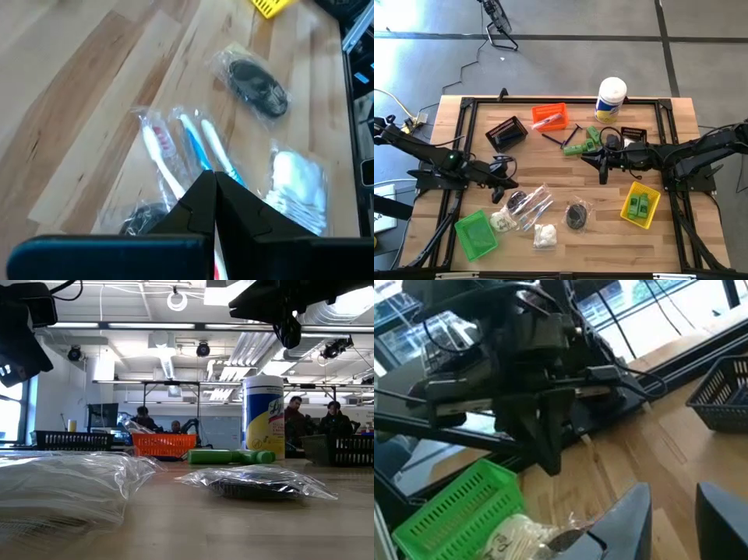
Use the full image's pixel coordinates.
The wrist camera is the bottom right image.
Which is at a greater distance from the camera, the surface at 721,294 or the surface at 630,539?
the surface at 721,294
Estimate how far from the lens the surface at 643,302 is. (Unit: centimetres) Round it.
348 centimeters
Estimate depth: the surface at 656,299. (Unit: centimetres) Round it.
344 centimeters
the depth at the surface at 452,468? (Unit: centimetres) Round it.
77 centimeters
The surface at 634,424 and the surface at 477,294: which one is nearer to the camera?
the surface at 477,294
